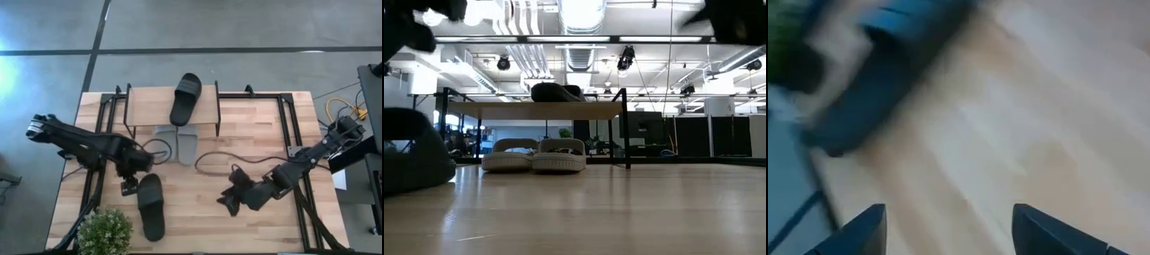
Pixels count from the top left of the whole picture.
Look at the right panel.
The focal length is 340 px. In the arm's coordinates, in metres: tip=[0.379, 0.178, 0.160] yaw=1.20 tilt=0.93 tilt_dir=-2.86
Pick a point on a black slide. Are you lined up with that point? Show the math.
Black slide: pixel (896, 58)
Spot straight below the gripper: (1094, 251)
Error right in the picture ≈ -0.162 m
Error up in the picture ≈ 0.210 m
Picture right, in the arm's axes = (cos(yaw), sin(yaw)) = (cos(1.20), sin(1.20)) = (0.362, 0.932)
Picture up, in the arm's axes = (-sin(yaw), cos(yaw)) = (-0.932, 0.362)
Move = error right × picture right + error up × picture up = -0.162 × (0.362, 0.932) + 0.210 × (-0.932, 0.362) = (-0.254, -0.075) m
Target = tip + move = (0.379, 0.178) + (-0.254, -0.075) = (0.125, 0.103) m
Distance to move = √((-0.254)² + (-0.075)²) = 0.265 m
Lined up (within 0.02 m)? 0.265 ≥ 0.02, so no
